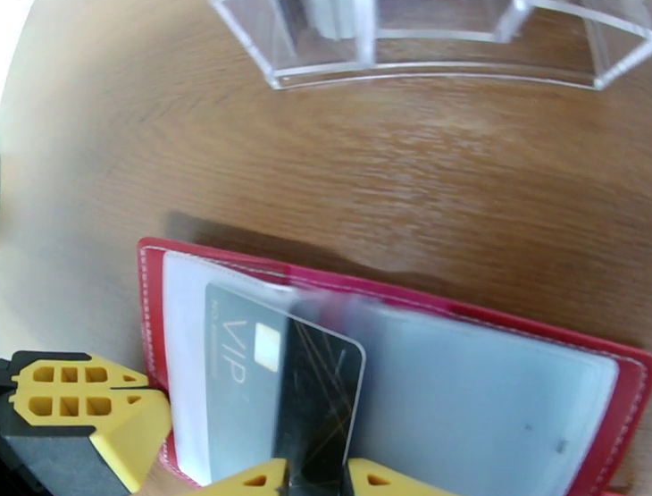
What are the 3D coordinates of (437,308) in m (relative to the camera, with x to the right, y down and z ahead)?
(0.026, 0.014, 0.086)

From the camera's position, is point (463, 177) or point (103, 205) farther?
point (103, 205)

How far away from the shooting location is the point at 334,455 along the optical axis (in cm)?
8.8

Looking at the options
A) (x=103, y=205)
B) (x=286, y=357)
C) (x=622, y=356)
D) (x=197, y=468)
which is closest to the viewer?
(x=622, y=356)

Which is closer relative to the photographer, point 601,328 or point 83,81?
point 601,328

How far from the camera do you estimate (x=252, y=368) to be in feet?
0.328

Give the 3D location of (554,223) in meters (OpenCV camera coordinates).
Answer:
(0.053, -0.006, 0.075)

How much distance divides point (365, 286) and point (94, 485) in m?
0.117

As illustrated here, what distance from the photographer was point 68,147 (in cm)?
17.5

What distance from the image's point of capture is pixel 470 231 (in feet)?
0.277

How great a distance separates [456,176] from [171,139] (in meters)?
0.102

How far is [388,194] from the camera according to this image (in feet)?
0.307

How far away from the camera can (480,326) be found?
80 millimetres

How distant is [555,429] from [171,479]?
0.166 meters

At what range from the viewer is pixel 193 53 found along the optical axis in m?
0.123

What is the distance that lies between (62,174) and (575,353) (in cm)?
25.3

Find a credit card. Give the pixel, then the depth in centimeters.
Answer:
(246, 372), 10.1 centimeters

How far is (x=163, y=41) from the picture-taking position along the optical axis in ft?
0.433
